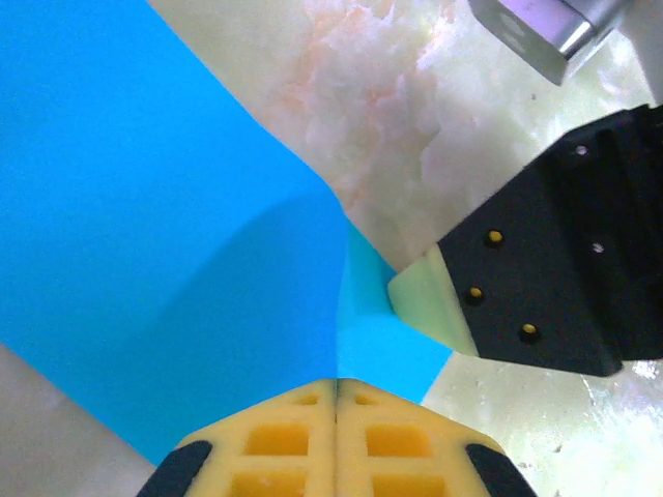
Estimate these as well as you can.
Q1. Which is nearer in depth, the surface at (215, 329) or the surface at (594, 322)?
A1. The surface at (594, 322).

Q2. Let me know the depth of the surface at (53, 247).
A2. Approximately 11.2 cm.

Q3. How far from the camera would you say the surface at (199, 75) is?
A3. Approximately 13.7 cm.

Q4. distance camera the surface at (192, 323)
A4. Approximately 12.4 cm.

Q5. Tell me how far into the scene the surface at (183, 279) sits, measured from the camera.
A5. Approximately 12.5 cm.

